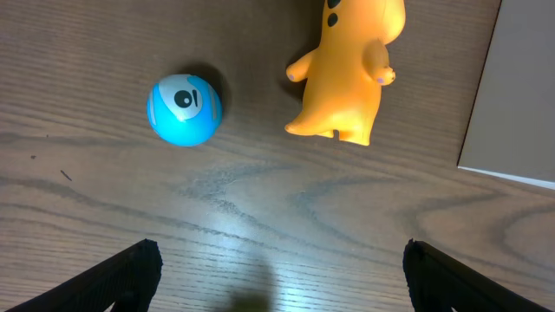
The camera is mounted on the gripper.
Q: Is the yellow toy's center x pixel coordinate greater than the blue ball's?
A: Yes
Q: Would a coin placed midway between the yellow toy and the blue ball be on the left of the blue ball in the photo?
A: No
